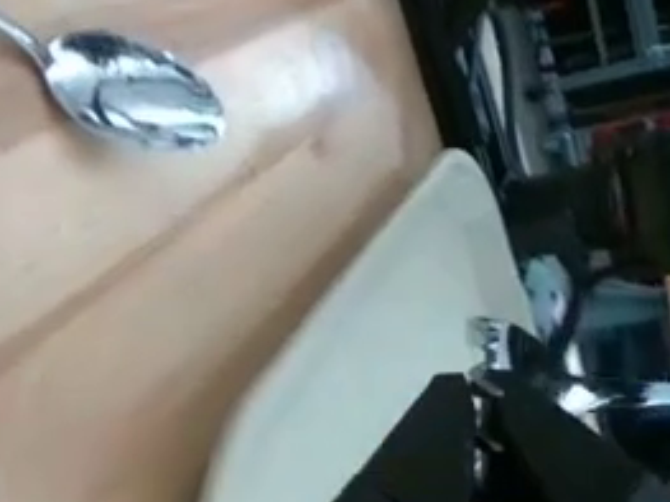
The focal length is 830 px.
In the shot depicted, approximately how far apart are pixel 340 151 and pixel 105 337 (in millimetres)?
173

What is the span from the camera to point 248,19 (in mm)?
322

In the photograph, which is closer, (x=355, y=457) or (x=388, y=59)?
(x=355, y=457)

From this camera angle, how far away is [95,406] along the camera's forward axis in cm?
22.2

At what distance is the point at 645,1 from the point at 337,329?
3551mm

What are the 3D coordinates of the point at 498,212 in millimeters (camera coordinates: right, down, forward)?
(97, -22, 480)

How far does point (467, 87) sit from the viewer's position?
0.48 meters

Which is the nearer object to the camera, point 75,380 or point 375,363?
point 75,380

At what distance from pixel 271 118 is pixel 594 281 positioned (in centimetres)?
28.2

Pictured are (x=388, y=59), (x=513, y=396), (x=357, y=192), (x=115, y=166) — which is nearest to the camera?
(x=513, y=396)

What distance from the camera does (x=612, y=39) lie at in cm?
354.5

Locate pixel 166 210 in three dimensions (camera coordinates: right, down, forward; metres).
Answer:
(-0.052, -0.013, 0.260)

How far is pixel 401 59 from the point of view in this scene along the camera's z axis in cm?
45.5

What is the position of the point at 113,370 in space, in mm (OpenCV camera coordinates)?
(-60, 33, 230)

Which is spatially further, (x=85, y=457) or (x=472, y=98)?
(x=472, y=98)

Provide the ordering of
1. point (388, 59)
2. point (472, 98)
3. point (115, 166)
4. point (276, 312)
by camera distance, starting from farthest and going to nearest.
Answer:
point (472, 98), point (388, 59), point (276, 312), point (115, 166)

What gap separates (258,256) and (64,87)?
0.331ft

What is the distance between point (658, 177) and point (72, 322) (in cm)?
35.8

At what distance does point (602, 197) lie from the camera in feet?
1.61

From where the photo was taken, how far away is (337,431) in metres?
0.33

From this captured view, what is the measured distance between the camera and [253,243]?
0.30 metres

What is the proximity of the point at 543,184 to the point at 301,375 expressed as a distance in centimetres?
26.6

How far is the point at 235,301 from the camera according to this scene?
284 mm
